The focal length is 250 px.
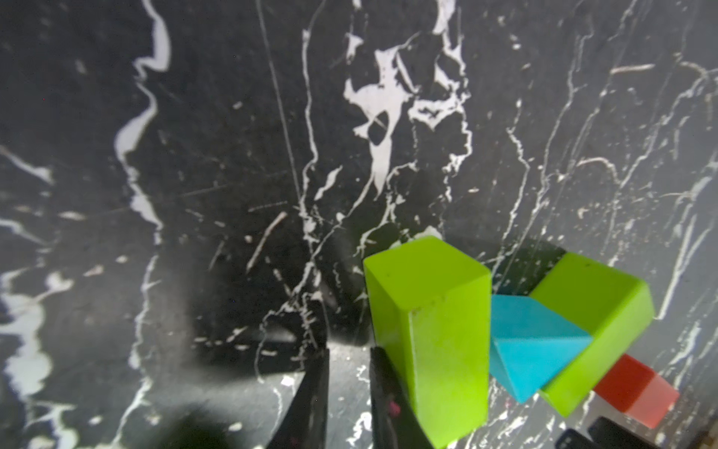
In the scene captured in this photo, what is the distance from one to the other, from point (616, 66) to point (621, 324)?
0.095m

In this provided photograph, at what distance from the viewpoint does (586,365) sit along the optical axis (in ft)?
0.323

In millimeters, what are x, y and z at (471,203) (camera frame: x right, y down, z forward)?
(45, -6, 94)

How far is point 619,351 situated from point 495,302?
0.180ft

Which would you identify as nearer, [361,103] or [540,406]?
[361,103]

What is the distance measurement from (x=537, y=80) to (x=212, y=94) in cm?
10.4

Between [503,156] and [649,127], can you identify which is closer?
[503,156]

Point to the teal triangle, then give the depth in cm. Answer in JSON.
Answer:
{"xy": [531, 350], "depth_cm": 8.6}

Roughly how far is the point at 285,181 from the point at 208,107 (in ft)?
0.079

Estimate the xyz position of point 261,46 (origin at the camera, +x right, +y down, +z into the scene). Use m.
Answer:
(-0.022, -0.039, 0.061)

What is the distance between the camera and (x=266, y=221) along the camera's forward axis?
72 millimetres

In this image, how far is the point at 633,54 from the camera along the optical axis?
0.099 m

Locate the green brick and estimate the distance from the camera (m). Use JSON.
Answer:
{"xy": [427, 330], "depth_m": 0.065}

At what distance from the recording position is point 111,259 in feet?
0.208

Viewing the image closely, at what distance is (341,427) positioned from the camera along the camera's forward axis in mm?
106

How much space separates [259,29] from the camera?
59 mm

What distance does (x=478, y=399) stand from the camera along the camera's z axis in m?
0.079

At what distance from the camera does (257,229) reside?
0.237 feet

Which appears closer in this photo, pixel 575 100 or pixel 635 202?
pixel 575 100
